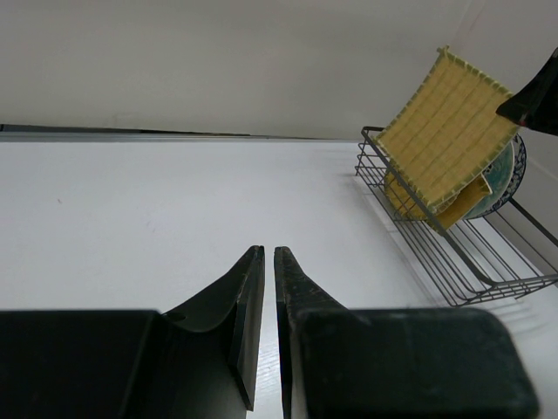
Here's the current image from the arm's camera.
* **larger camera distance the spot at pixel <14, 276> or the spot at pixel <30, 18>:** the spot at pixel <30, 18>
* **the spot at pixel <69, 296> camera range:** 0.405 m
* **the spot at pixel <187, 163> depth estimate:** 0.652 m
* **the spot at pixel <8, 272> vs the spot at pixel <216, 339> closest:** the spot at pixel <216, 339>
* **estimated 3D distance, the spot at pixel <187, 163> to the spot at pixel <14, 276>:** 0.333 m
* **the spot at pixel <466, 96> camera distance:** 0.577 m
